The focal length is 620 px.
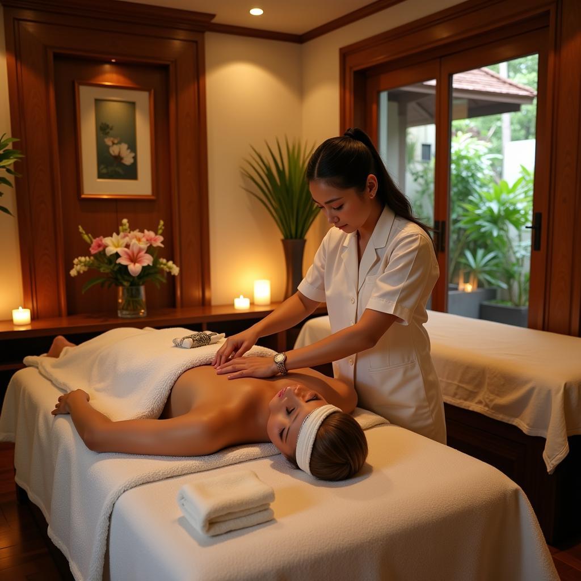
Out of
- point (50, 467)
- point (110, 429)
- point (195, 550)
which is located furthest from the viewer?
point (50, 467)

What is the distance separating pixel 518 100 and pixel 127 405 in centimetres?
243

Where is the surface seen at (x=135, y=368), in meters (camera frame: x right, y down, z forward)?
(-0.52, 0.26, 2.07)

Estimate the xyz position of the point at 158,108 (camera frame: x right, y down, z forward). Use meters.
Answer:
(-0.84, -1.16, 3.94)

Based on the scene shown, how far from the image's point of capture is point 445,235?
355cm

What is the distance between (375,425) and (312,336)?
64.0 inches

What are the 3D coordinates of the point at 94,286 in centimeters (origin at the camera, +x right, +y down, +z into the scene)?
(-123, -3, 385)

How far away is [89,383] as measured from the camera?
2260 mm

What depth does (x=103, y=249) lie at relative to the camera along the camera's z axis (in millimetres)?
3557

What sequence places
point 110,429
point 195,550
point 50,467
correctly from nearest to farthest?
point 195,550 → point 110,429 → point 50,467

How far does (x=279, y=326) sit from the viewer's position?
6.97 ft

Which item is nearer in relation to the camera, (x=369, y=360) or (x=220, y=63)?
(x=369, y=360)

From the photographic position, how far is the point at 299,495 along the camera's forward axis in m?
1.40

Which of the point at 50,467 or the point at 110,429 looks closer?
the point at 110,429

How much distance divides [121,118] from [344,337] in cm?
268

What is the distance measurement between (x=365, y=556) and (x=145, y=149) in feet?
10.4

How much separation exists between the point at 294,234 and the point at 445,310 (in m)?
1.14

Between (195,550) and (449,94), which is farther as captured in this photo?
(449,94)

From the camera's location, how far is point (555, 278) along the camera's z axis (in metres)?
2.91

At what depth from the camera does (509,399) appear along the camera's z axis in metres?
2.33

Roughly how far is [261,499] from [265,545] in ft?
0.33

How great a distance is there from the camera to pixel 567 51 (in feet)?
9.02

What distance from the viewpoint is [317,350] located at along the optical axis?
5.78ft
